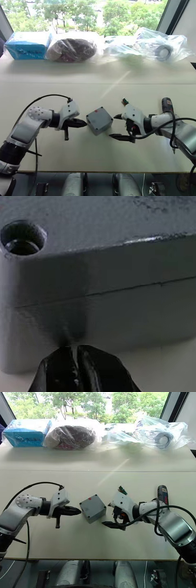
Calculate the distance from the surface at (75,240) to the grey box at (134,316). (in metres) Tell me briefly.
0.034 meters or so.
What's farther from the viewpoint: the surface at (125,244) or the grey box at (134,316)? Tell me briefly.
Farther: the grey box at (134,316)
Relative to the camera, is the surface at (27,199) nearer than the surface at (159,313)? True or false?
true
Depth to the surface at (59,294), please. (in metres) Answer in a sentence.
I'd say 0.076 meters.
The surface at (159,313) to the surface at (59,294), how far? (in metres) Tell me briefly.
Close to 0.030 meters.
